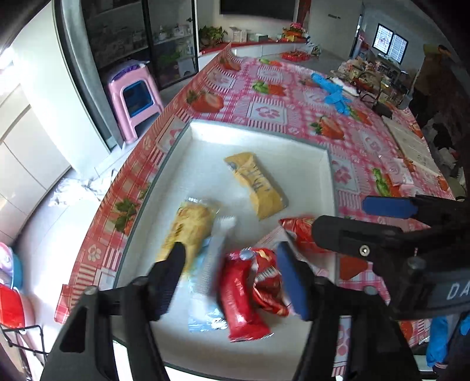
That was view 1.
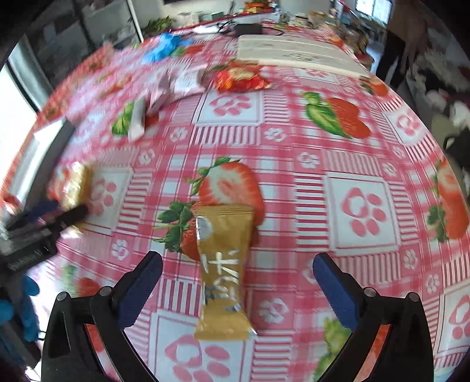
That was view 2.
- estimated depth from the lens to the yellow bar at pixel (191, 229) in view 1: 0.174 metres
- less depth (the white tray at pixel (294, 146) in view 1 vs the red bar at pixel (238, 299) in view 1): the red bar
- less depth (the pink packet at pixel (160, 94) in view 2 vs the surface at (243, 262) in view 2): the surface at (243, 262) in view 2
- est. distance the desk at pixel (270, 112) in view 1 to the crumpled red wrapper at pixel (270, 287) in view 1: 0.308 metres
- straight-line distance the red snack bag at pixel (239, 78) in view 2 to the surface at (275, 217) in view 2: 0.149 metres
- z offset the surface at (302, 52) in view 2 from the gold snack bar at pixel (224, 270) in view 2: 0.131 metres
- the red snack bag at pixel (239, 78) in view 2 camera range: 0.163 metres
